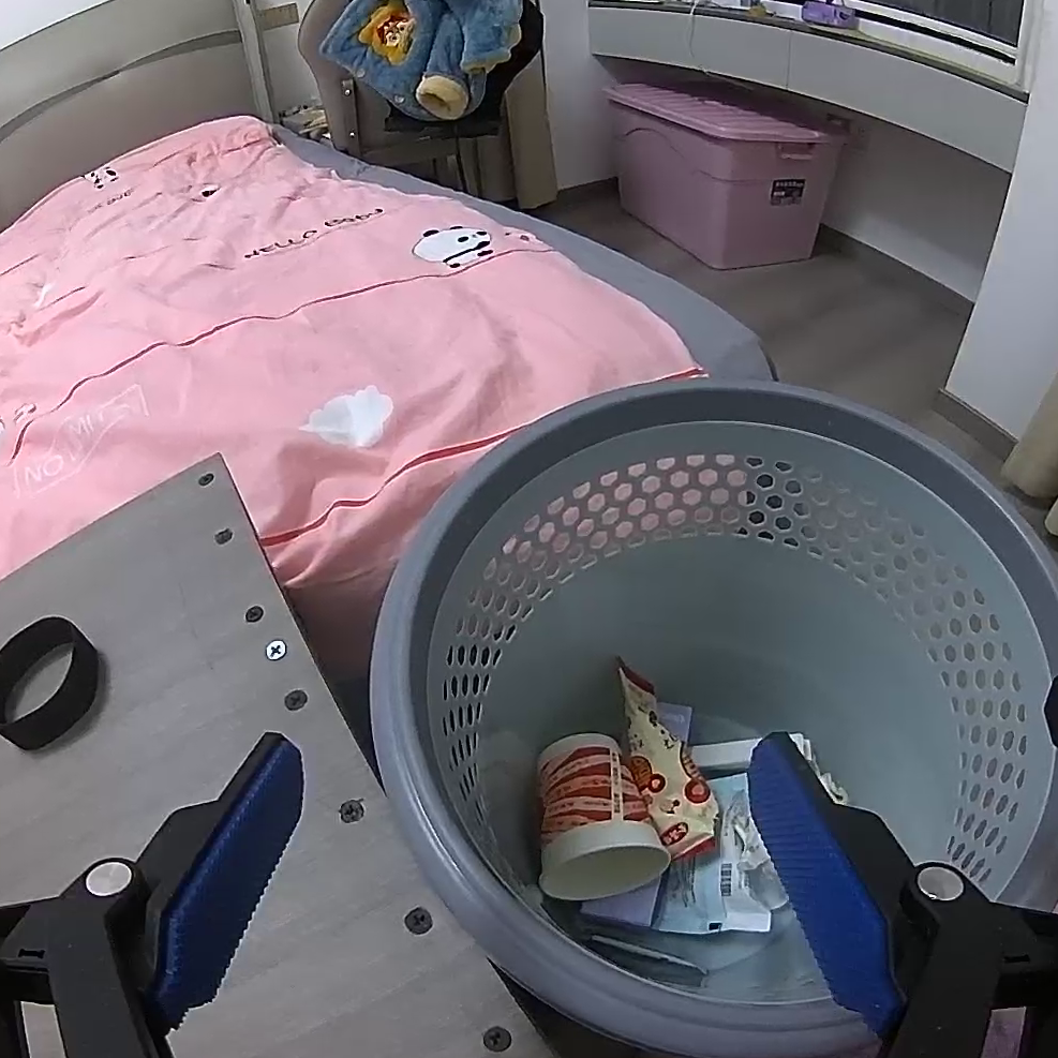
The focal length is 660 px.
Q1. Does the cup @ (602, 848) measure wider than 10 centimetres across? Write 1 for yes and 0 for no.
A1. 0

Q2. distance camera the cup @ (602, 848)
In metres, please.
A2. 0.315 metres

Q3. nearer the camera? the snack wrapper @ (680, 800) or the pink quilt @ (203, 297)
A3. The snack wrapper

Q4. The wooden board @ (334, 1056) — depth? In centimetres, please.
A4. 14.9 centimetres

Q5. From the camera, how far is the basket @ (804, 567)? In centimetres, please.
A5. 32.6 centimetres

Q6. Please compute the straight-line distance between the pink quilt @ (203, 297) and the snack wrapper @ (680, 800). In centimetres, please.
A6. 60.8 centimetres

